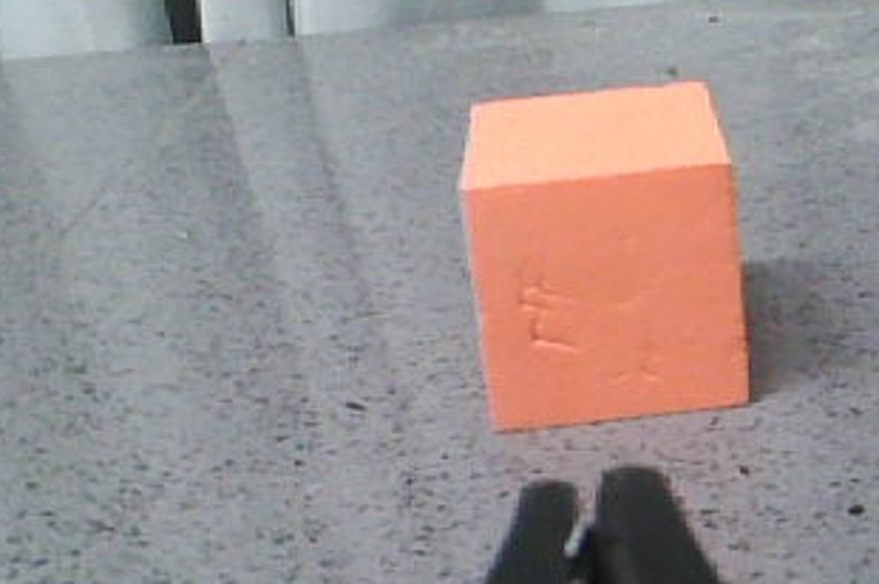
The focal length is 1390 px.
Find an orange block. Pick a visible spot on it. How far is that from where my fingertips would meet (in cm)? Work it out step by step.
Where the fingertips would meet: pixel (622, 582), depth ≈ 11.7 cm
Orange block: pixel (599, 191), depth ≈ 30.1 cm
Forward = object depth − fingertip depth = 30.1 − 11.7 = 18.4 cm
Right of the fingertips ≈ 0.0 cm
Down from the fingertips ≈ -3.4 cm
Distance = √(forward² + right² + down²) = √(18.4² + 0.0² + (-3.4)²) = 18.7 cm
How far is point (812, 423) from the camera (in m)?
0.311
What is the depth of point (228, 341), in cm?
38.2
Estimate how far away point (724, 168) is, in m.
0.300
